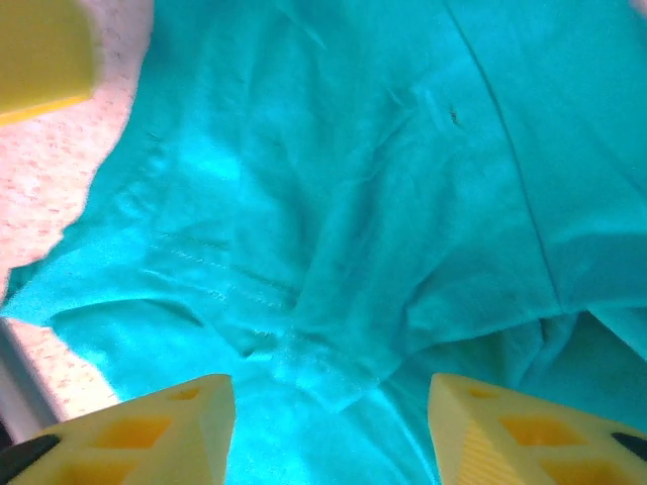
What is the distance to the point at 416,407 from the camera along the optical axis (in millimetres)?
128

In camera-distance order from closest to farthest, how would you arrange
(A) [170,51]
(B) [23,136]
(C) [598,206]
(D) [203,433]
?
(D) [203,433] → (C) [598,206] → (A) [170,51] → (B) [23,136]

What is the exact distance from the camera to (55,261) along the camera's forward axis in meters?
0.18

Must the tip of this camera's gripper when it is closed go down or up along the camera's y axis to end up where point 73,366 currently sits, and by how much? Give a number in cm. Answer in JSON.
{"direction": "down", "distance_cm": 2.8}

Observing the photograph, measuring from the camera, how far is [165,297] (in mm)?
171

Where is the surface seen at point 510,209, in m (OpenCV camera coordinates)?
(0.050, -0.010, 0.107)

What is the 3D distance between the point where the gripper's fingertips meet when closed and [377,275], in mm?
41

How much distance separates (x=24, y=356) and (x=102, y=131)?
0.436 ft

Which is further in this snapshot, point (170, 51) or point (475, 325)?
point (170, 51)

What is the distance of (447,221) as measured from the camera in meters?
0.11

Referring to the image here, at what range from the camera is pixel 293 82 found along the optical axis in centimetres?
13.4

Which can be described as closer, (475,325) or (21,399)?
(475,325)

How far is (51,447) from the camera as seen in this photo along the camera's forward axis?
61mm

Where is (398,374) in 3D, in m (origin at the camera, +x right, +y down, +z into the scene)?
(0.024, 0.042, 0.130)

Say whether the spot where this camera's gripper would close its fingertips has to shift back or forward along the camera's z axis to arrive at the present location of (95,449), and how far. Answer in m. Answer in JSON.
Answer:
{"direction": "back", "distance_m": 0.032}

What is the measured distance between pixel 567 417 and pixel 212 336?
0.13m

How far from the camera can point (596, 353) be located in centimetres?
11.2

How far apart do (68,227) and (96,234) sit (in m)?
0.04

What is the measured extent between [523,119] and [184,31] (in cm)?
14.4

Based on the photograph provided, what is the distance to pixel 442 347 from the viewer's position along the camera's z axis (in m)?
0.12

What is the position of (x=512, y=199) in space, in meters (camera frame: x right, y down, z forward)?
(0.051, -0.013, 0.106)

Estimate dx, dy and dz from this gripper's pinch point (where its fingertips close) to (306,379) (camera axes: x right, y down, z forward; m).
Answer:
(-0.007, 0.009, 0.037)

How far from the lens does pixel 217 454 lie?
8.2 cm

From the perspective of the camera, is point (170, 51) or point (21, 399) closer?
point (170, 51)

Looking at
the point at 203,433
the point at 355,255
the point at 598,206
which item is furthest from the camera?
the point at 355,255

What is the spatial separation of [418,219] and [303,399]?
3.06 inches

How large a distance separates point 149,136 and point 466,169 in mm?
140
